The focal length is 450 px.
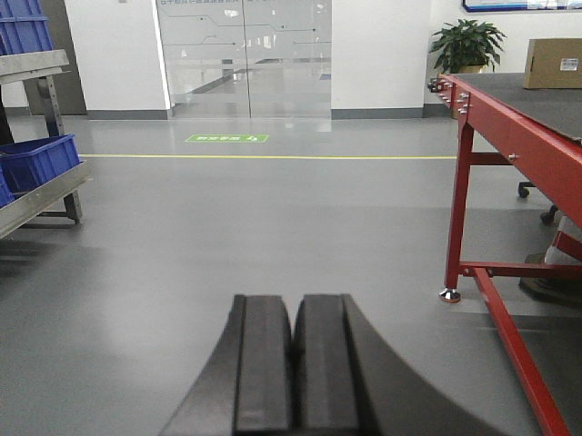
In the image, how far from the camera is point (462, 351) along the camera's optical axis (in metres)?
1.402

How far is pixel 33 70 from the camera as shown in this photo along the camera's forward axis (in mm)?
1939

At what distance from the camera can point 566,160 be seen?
76.1 cm

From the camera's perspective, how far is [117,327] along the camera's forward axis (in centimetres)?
157.9

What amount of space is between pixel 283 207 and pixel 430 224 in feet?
2.575

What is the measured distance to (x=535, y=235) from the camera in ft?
6.835

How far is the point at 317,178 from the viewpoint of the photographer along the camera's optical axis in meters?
2.942

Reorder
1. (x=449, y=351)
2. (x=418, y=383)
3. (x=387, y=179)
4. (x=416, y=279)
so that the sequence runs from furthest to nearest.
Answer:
(x=387, y=179) > (x=416, y=279) > (x=449, y=351) > (x=418, y=383)

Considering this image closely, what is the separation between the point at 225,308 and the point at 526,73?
4.280 feet

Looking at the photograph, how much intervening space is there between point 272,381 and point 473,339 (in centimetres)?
154.8

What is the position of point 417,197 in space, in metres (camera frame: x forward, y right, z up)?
(2.566, 0.737, 0.026)

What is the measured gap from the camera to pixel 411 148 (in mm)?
3509

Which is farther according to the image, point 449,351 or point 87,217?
point 87,217

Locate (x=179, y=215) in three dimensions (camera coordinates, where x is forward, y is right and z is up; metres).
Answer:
(2.453, -0.592, -0.075)

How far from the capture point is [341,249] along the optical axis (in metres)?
2.026

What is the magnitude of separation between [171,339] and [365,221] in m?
1.167

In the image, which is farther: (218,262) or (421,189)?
(421,189)
